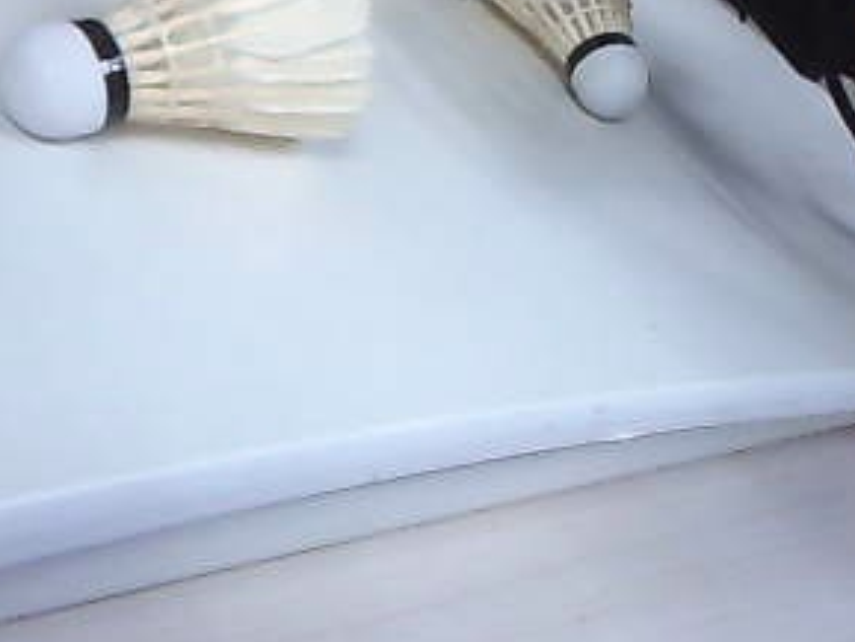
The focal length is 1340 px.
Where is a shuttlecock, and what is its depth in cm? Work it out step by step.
Pixel: (247, 42)
Edges: (60, 22), (365, 22)
Size in pixels = 365 - 60 = 305 px
Actual size ≈ 7.4 cm
Distance = focal length · actual size / size in pixels = 1340 · 7.4 / 305 = 32.5 cm
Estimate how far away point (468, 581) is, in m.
0.35
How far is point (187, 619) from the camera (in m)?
0.30
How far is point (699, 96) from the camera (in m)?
0.55
